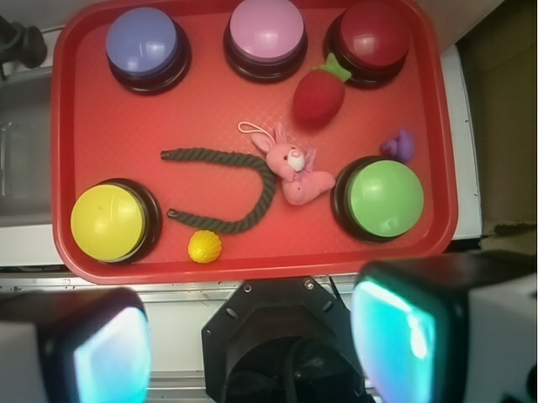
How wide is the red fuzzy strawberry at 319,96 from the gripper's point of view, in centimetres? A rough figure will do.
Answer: 4 centimetres
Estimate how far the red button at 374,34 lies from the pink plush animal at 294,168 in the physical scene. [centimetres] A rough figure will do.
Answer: 15 centimetres
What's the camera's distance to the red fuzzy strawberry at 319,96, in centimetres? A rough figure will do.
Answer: 24 centimetres
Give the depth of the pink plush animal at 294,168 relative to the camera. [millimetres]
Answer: 251 millimetres
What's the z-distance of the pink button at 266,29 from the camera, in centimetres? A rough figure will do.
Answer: 25 centimetres
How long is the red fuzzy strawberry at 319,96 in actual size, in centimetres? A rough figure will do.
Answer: 7 centimetres
